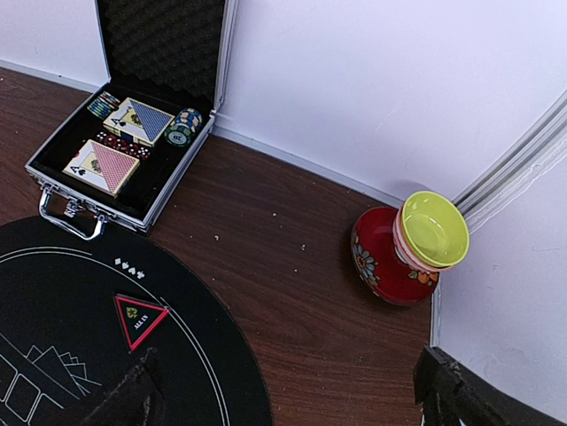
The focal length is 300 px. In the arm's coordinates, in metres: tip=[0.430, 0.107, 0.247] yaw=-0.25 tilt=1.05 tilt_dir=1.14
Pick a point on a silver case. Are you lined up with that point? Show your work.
Silver case: at (77, 203)
Where the gripper would land if lowered straight down: (227, 385)
Gap right in the picture ≈ -0.206 m
Gap up in the picture ≈ 0.172 m
Picture right, in the arm's axes = (cos(yaw), sin(yaw)) = (cos(-0.25), sin(-0.25)) = (0.969, -0.247)
Picture up, in the arm's axes = (-sin(yaw), cos(yaw)) = (0.247, 0.969)
Move = gap right × picture right + gap up × picture up = -0.206 × (0.969, -0.247) + 0.172 × (0.247, 0.969) = (-0.157, 0.218) m
New position = tip + move = (0.430, 0.107) + (-0.157, 0.218) = (0.273, 0.325) m
Length of the move = √((-0.157)² + 0.218²) = 0.269 m
Lined up (within 0.02 m)? 0.269 ≥ 0.02, so no
